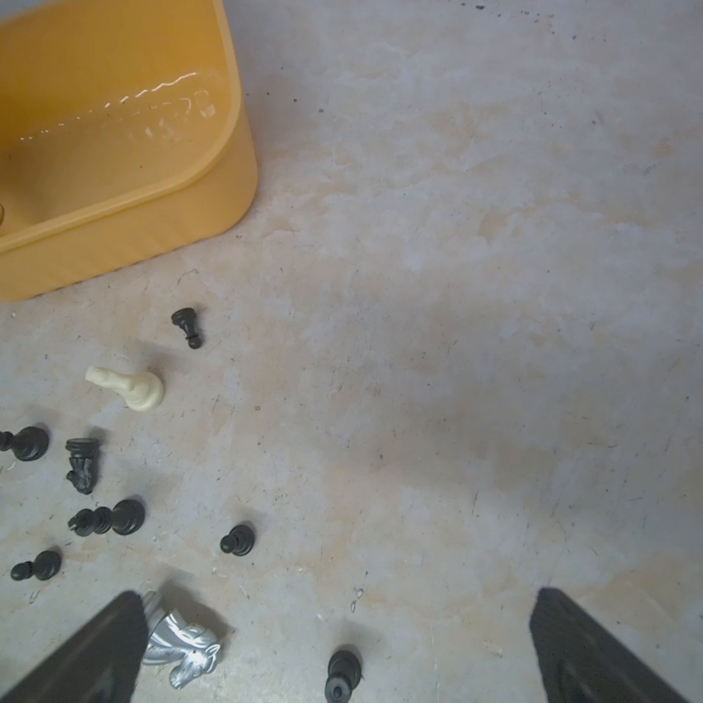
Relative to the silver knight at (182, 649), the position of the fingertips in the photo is higher.
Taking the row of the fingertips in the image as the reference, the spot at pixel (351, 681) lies below it.
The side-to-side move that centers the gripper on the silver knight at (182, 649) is 3.3 in left.
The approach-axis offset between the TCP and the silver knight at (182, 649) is 2.3 in.
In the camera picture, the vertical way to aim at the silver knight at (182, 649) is down.
